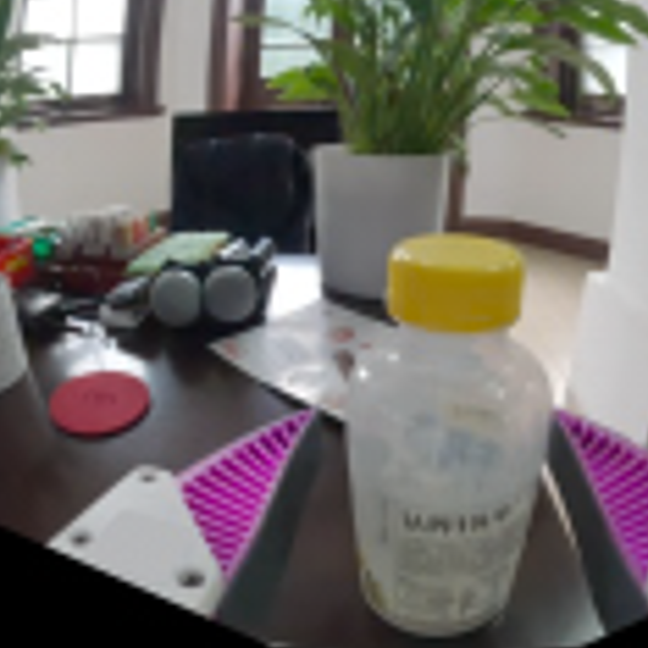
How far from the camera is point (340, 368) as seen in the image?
408 millimetres

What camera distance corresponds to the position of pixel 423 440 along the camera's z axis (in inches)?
5.17

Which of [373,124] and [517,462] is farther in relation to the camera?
[373,124]

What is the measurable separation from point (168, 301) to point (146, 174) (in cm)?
329.5

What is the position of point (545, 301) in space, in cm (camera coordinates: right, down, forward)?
(113.5, -8.8, 232.7)

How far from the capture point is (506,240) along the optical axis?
11.013ft

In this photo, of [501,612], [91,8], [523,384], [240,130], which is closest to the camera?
[523,384]

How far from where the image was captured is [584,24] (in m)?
0.400

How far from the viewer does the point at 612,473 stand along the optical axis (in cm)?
10.4

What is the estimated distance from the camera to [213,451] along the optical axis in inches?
12.29

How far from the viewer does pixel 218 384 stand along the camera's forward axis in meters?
0.387

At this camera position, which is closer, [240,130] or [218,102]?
[240,130]

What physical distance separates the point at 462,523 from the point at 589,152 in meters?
3.190

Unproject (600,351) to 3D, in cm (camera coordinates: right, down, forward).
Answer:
(79.1, 11.0, 125.1)

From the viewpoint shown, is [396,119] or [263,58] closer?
[396,119]

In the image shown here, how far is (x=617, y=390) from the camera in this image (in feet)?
3.732

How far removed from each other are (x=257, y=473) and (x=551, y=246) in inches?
134.74

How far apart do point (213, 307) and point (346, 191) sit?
18.5 centimetres

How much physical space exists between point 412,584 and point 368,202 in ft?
1.321

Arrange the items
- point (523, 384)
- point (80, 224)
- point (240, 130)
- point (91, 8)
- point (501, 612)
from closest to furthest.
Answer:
point (523, 384), point (501, 612), point (80, 224), point (240, 130), point (91, 8)

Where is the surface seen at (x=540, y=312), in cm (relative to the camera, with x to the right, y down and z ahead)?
(103.9, -2.9, 219.9)

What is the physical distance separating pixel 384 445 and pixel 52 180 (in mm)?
3474

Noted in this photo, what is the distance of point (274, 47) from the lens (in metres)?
2.975
